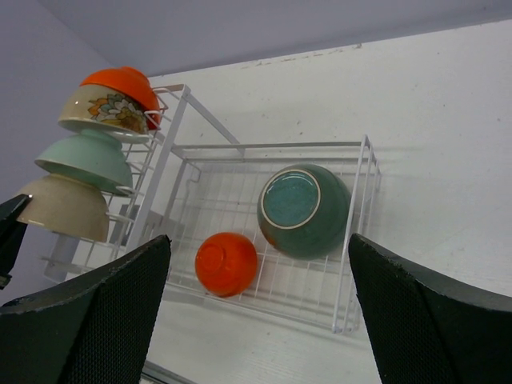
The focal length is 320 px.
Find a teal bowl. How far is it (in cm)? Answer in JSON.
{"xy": [305, 202], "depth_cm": 44.6}
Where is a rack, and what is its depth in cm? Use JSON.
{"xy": [219, 179], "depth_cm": 68.8}
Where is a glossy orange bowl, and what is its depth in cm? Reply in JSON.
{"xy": [126, 80], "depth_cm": 41.9}
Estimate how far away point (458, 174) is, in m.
0.478
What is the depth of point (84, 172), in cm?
36.9
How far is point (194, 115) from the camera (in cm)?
79.6
